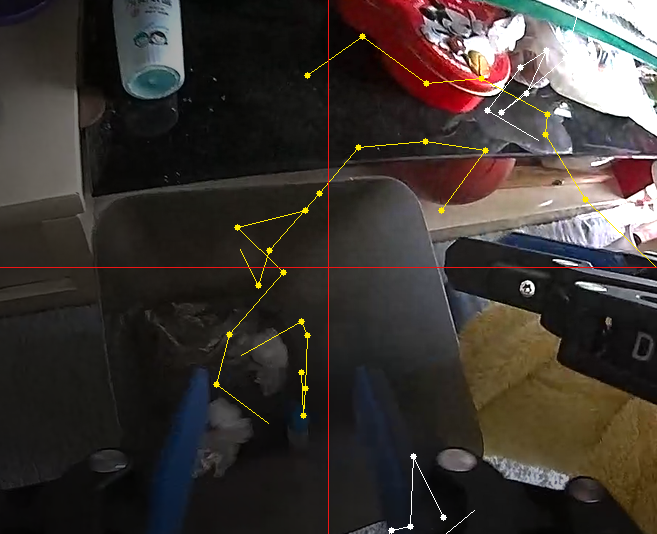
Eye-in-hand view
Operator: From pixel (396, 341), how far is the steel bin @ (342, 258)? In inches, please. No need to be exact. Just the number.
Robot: 2
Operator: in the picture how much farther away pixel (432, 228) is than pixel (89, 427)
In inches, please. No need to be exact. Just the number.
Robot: 6
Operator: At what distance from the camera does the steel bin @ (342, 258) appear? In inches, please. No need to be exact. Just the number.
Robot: 10
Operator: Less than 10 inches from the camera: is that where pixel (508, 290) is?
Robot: yes
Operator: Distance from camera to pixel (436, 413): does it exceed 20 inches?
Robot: no
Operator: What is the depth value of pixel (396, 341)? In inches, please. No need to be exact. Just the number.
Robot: 10
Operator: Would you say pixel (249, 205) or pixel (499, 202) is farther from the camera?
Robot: pixel (499, 202)
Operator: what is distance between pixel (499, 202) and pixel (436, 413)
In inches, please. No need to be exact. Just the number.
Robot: 15
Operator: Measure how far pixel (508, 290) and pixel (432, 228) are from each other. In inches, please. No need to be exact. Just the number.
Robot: 15
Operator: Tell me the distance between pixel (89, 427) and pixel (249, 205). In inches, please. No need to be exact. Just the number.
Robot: 11
